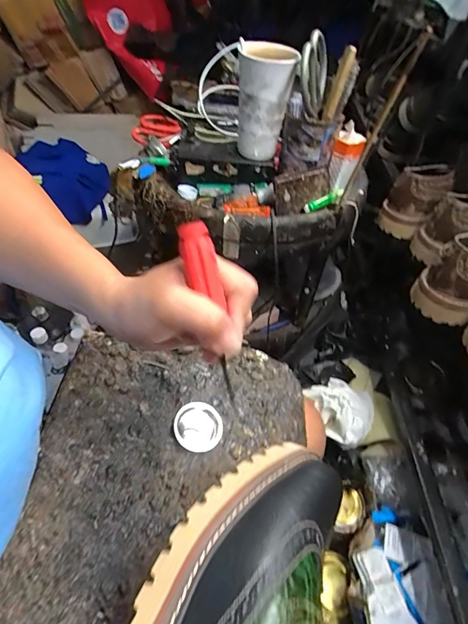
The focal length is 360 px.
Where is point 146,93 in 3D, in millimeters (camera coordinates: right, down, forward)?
(-311, -774, 1281)

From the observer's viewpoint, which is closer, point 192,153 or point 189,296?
point 189,296

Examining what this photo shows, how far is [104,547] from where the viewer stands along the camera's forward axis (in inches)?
10.80

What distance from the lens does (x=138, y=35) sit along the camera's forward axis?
3.913 feet

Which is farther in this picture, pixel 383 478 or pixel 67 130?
pixel 67 130

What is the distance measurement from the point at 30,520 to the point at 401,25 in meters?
1.028

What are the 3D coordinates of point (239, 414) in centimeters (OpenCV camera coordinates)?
(0.5, 10.9, 38.4)

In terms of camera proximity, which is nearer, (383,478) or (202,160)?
(202,160)

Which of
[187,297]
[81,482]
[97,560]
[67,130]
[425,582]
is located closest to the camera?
[187,297]

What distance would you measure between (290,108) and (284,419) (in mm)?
452

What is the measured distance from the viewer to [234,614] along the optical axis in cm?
17.4

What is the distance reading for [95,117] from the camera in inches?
54.08

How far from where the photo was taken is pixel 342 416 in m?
0.672

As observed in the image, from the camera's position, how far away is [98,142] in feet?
4.598

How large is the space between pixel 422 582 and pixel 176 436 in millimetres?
509

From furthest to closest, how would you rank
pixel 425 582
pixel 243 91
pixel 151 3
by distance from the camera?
pixel 151 3 > pixel 425 582 > pixel 243 91

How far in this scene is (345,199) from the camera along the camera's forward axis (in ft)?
1.826

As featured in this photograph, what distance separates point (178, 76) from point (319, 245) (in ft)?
3.237

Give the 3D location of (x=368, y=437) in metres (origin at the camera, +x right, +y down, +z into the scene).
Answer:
(0.263, 0.245, 0.707)

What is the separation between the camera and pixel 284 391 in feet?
1.380

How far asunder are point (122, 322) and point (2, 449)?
11.8cm

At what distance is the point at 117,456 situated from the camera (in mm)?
322

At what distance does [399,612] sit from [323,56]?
836mm
